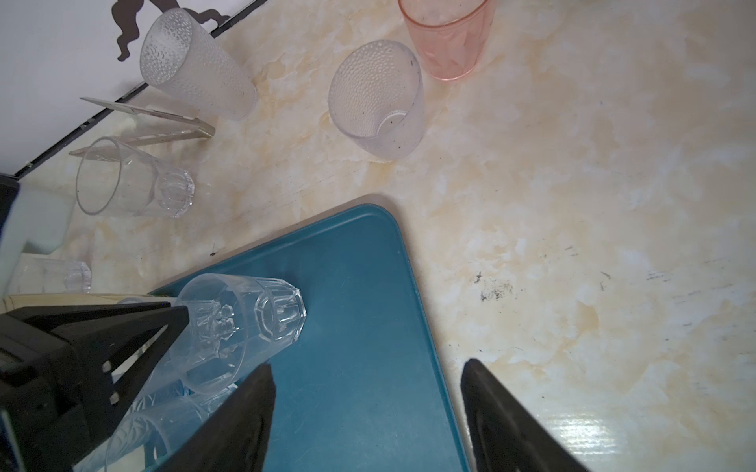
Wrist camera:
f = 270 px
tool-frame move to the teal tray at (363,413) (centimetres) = left 0.6, down 17.0 and forward 8.8
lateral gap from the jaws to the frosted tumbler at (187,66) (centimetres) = left 17.6
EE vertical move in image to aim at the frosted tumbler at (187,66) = up
